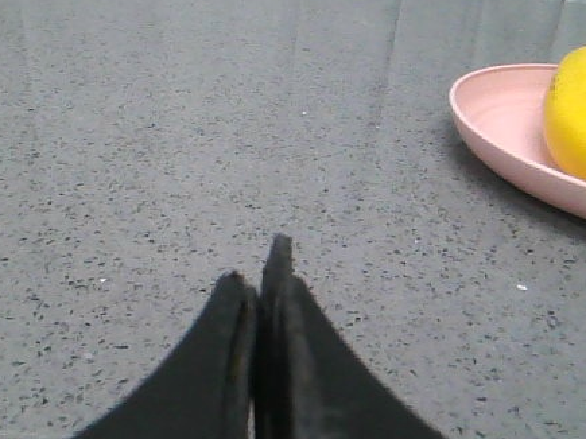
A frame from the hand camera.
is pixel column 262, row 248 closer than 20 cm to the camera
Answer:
No.
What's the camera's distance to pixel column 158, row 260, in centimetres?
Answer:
25.1 cm.
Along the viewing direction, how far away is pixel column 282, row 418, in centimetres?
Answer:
8.9 cm.
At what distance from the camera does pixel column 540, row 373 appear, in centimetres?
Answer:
22.1 cm.
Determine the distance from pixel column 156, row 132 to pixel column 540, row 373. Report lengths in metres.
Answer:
0.222 m.
